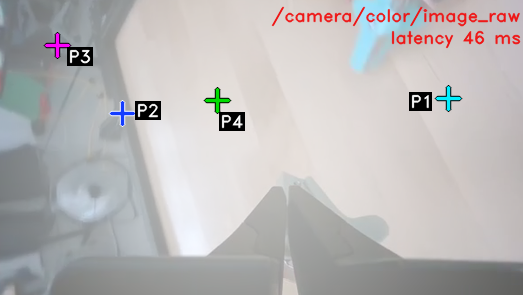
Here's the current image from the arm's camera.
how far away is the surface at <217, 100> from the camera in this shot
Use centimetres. 33.5 centimeters
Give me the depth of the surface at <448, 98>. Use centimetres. 18.4 centimeters
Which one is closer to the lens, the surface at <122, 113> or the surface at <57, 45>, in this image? The surface at <122, 113>
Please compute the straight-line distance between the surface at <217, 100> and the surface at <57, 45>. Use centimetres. 372.8 centimeters
